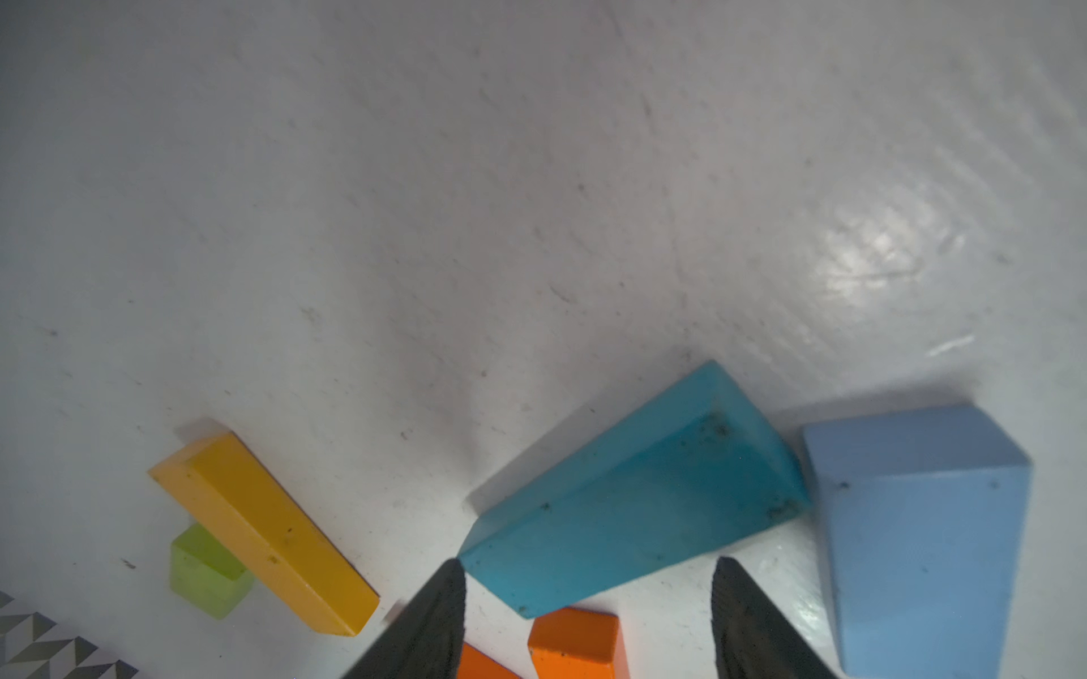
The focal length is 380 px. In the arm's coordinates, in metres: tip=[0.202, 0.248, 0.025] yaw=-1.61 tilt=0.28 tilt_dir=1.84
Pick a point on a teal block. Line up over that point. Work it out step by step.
Teal block: at (635, 488)
Where the gripper would land: (584, 556)
Gap right in the picture: about 0.010 m
Gap up in the picture: about 0.026 m
Picture right, in the arm's axes = (cos(yaw), sin(yaw)) = (cos(-1.61), sin(-1.61)) = (-0.039, -0.999)
Picture up, in the arm's axes = (-sin(yaw), cos(yaw)) = (0.999, -0.039)
Move = gap right * picture right + gap up * picture up = 0.010 * (-0.039, -0.999) + 0.026 * (0.999, -0.039) = (0.026, -0.011) m
Target = tip + move = (0.202, 0.248) + (0.026, -0.011) = (0.228, 0.237) m
Distance to move = sqrt(0.026^2 + (-0.011)^2) = 0.028 m
Lined up before the move (within 0.02 m)? 0.028 >= 0.02, so no
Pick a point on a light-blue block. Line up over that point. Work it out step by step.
Light-blue block: at (923, 528)
Where the gripper would land: (584, 556)
Gap right in the picture: about 0.060 m
Gap up in the picture: about 0.032 m
Picture right, in the arm's axes = (cos(yaw), sin(yaw)) = (cos(-1.61), sin(-1.61)) = (-0.039, -0.999)
Picture up, in the arm's axes = (-sin(yaw), cos(yaw)) = (0.999, -0.039)
Move = gap right * picture right + gap up * picture up = 0.060 * (-0.039, -0.999) + 0.032 * (0.999, -0.039) = (0.030, -0.061) m
Target = tip + move = (0.202, 0.248) + (0.030, -0.061) = (0.232, 0.187) m
Distance to move = sqrt(0.030^2 + (-0.061)^2) = 0.068 m
Lined up before the move (within 0.02 m)? 0.068 >= 0.02, so no
